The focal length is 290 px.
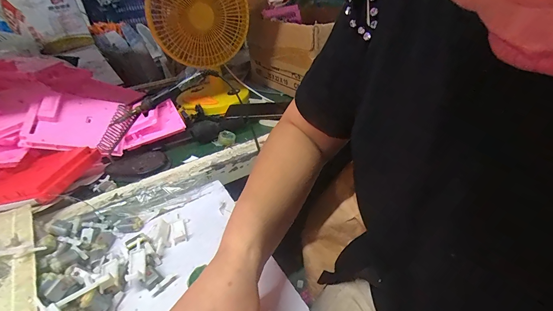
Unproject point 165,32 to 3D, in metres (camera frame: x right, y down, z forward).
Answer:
(-0.231, -0.257, 0.608)

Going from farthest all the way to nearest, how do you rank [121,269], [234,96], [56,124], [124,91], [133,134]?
[124,91], [234,96], [133,134], [56,124], [121,269]

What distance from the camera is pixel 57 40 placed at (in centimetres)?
161.6

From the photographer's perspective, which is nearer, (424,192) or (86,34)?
(424,192)

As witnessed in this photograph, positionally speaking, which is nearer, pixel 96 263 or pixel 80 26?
pixel 96 263

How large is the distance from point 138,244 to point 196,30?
0.50 metres

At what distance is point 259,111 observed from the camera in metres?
0.74

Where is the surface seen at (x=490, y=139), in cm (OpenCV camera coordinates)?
(29.5, -2.2, 40.2)

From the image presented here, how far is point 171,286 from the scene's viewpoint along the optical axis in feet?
1.13

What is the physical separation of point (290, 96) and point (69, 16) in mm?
1504

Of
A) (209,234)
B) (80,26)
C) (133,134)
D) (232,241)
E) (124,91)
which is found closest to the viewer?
(232,241)

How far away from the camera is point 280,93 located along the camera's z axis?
0.81 metres

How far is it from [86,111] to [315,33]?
48.8cm

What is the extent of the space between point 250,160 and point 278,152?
0.21 metres

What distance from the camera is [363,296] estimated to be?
37.1 cm

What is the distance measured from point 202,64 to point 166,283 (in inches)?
19.40

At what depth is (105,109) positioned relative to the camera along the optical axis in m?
0.60

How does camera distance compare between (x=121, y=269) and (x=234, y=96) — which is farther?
(x=234, y=96)

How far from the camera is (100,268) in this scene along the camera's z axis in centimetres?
34.6

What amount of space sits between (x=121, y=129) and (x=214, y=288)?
1.307ft

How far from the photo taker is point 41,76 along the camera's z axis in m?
0.64

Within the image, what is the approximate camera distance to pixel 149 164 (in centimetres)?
54.7

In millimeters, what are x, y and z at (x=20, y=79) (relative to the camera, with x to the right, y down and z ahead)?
(-522, -154, 597)
